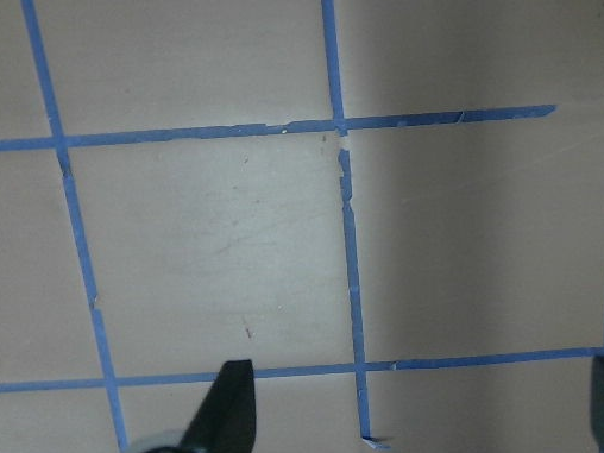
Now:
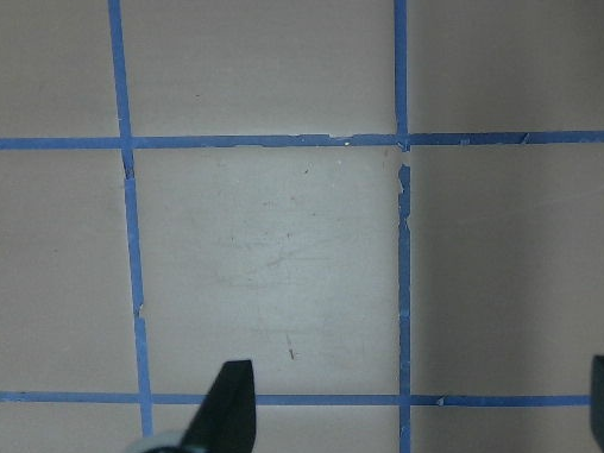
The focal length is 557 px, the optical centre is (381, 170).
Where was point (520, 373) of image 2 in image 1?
[466, 336]
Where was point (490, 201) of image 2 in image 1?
[430, 179]
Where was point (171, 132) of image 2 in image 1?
[105, 129]
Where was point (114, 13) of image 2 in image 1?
[29, 10]
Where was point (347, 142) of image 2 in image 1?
[284, 129]
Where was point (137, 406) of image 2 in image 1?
[103, 389]
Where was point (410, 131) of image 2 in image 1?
[346, 116]
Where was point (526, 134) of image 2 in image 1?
[461, 113]
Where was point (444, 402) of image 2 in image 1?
[397, 366]
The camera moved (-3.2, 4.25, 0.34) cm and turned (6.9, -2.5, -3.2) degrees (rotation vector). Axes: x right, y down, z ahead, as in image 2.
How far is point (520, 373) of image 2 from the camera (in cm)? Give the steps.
Match in image 1: (466, 336)
Lens distortion: small
Corrected for the turn = (466, 336) rotated by (-6.9, 2.5, 3.2) degrees = (484, 419)
Disparity in y = 419 − 373 = 46 px
Pixels from centre = 419 − 170 = 249 px
Depth = (focal length × move down − pixels from centre × move ahead) ÷ disparity = (557 × 4.25 − 249 × 0.34) ÷ 46 = (2367.25 − 84.66) ÷ 46 = 2282.59 ÷ 46 = 49.6 cm
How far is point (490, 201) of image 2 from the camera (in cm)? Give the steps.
Match in image 1: (430, 179)
Lens distortion: small
Corrected for the turn = (430, 179) rotated by (-6.9, 2.5, 3.2) degrees = (453, 250)
Disparity in y = 250 − 201 = 49 px
Pixels from centre = 250 − 170 = 80 px
Depth = (focal length × move down − pixels from centre × move ahead) ÷ disparity = (557 × 4.25 − 80 × 0.34) ÷ 49 = (2367.25 − 27.2) ÷ 49 = 2340.05 ÷ 49 = 47.8 cm
